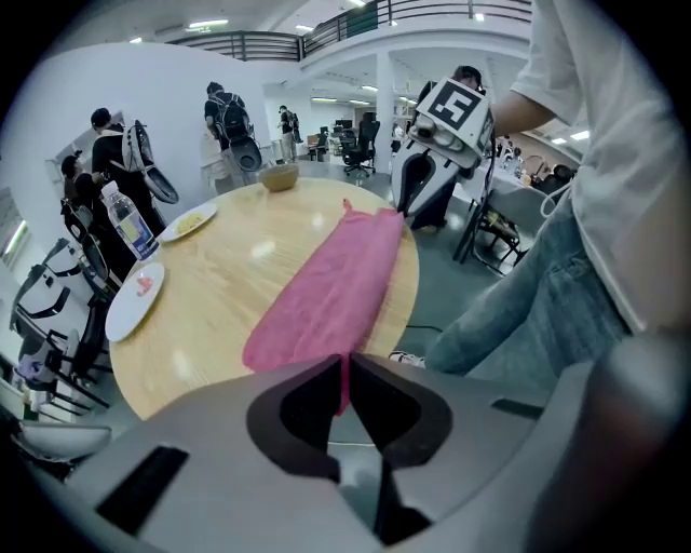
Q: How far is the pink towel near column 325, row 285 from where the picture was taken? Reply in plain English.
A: It's roughly 164 mm from the lens.
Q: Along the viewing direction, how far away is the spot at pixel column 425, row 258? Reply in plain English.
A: Around 1257 mm.
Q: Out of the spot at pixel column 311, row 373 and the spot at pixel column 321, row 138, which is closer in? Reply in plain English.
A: The spot at pixel column 311, row 373 sits closer.
